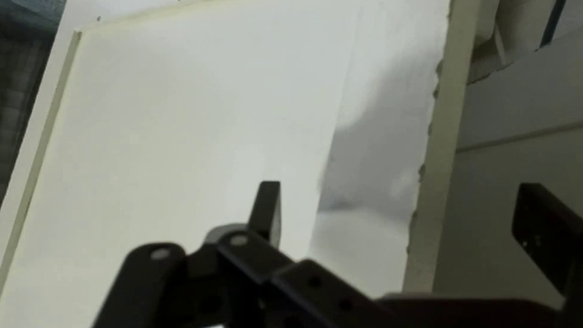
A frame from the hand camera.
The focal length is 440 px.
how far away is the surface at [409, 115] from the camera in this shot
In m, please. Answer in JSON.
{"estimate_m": 0.146}
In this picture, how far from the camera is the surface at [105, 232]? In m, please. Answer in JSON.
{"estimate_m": 0.287}
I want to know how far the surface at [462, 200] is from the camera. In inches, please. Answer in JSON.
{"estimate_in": 17.2}
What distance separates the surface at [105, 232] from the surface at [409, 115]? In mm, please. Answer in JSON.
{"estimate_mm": 221}
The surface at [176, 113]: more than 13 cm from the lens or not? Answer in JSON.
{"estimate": true}
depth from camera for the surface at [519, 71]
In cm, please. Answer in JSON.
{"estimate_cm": 39.0}
